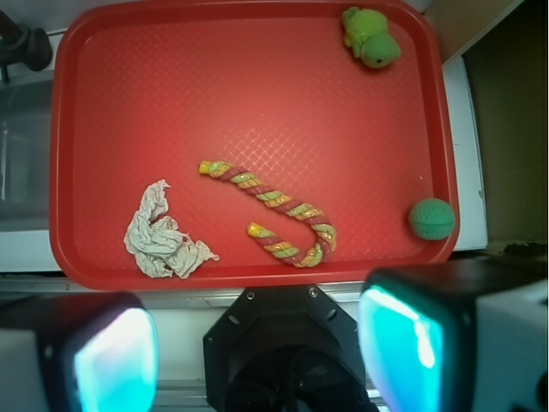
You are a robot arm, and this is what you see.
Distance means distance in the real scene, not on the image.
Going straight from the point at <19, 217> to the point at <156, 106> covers 18.8 centimetres.
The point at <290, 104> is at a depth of 28.9 centimetres.
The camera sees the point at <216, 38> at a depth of 29.1 centimetres.
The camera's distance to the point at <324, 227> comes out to 27.0 centimetres.
